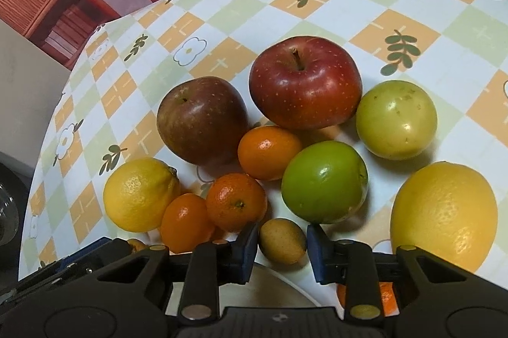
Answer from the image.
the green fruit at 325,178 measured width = 5 centimetres
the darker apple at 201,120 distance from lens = 17 centimetres
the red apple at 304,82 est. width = 7 centimetres
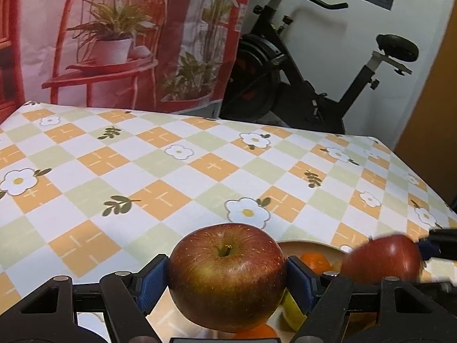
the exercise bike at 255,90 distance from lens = 142 centimetres
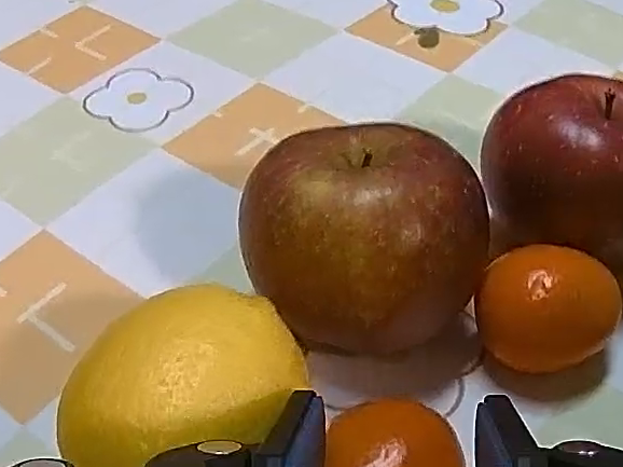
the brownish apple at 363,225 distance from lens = 19 centimetres
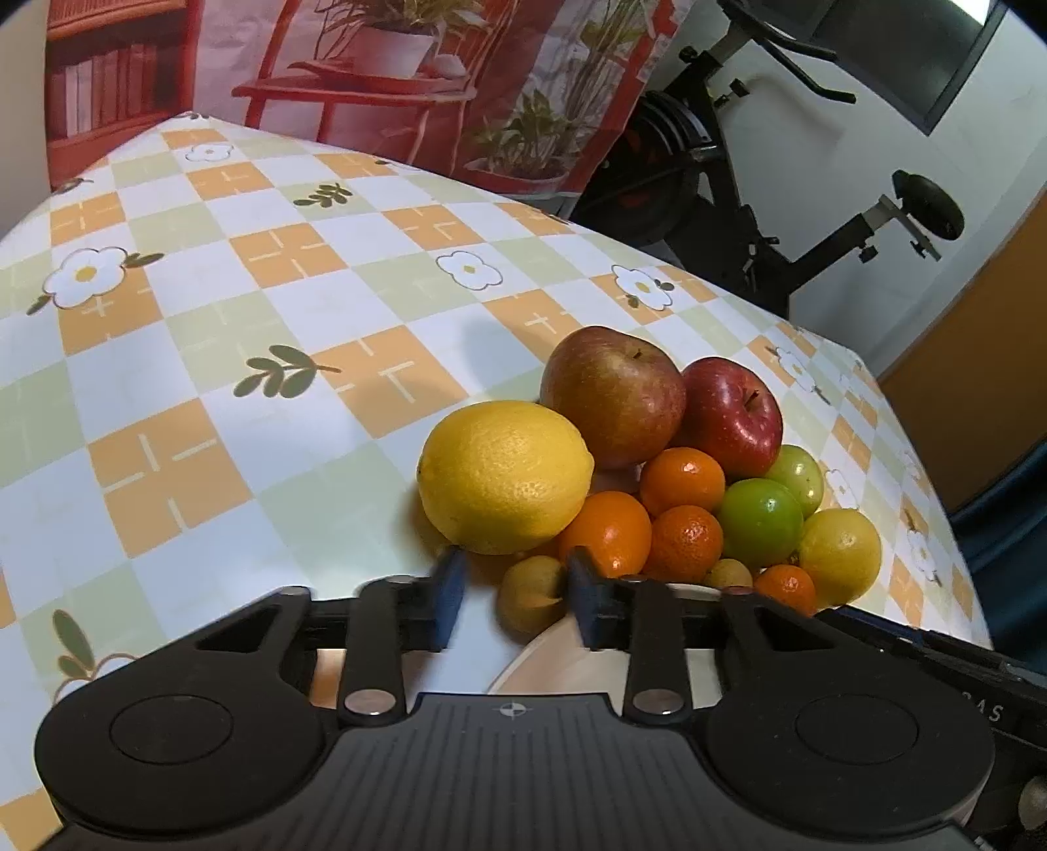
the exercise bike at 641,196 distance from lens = 121 centimetres
